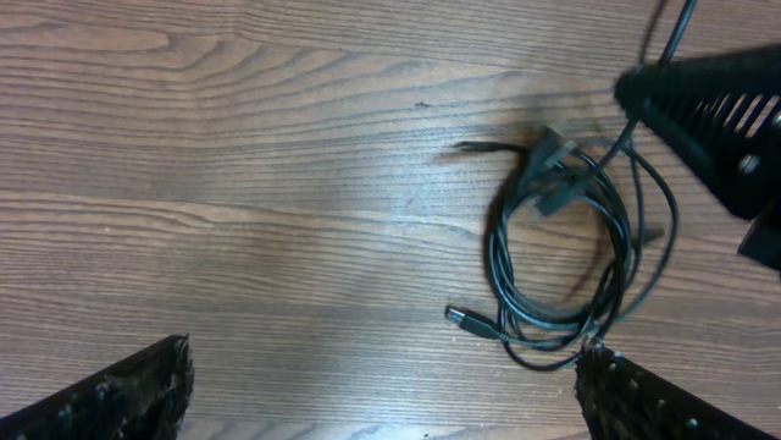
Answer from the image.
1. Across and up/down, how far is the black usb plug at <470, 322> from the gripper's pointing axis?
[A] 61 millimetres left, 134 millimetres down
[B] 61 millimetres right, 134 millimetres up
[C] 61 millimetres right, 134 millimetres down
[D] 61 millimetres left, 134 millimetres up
[C] 61 millimetres right, 134 millimetres down
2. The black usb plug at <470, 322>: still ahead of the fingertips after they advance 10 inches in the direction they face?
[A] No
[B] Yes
[A] No
